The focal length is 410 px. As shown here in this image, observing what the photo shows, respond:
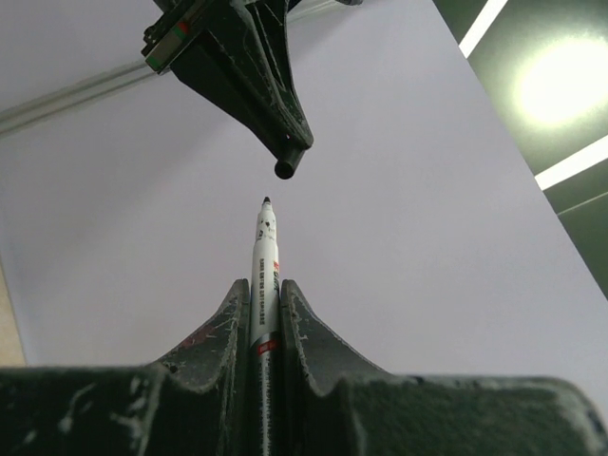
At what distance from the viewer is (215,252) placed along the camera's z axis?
719 millimetres

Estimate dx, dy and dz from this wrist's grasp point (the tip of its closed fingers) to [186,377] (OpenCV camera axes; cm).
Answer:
(-0.5, 0.2, -8.6)

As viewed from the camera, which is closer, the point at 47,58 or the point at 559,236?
the point at 47,58

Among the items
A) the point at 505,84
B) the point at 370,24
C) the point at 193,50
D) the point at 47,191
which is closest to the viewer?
the point at 193,50

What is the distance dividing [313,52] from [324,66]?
0.038 m

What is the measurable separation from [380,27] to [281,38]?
662 millimetres

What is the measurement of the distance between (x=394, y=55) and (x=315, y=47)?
154 millimetres

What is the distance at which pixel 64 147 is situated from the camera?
753mm

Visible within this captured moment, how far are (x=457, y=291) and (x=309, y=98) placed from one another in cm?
43.9

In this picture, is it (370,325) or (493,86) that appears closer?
(370,325)

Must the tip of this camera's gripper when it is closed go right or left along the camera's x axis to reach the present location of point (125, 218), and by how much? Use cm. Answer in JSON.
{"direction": "left", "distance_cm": 31.1}

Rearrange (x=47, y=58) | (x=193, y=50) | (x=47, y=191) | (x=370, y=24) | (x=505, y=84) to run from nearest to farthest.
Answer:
(x=193, y=50)
(x=47, y=58)
(x=47, y=191)
(x=370, y=24)
(x=505, y=84)

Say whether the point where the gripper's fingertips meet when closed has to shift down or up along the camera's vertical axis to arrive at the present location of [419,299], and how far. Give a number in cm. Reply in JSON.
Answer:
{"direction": "down", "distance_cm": 10.0}

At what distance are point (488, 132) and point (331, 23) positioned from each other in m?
0.372

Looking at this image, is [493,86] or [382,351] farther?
[493,86]

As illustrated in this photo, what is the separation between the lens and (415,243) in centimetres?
72.7

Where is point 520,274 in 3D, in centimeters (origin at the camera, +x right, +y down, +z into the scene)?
(36.8, 7.9, 71.9)

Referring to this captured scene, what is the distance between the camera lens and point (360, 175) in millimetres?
753

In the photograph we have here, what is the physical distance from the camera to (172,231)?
72.5 cm

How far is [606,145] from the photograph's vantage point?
1.642 meters

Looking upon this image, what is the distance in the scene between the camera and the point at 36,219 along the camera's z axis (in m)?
0.718

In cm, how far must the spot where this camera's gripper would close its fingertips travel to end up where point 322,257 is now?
57.1

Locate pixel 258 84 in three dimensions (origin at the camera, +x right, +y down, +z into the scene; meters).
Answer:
(-0.023, -0.073, 0.209)

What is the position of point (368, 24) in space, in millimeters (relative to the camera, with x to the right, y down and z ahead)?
(127, -405, 825)

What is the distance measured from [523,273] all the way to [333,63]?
0.515m

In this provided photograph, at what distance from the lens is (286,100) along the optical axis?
22.5cm

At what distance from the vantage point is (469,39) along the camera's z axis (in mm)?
2196
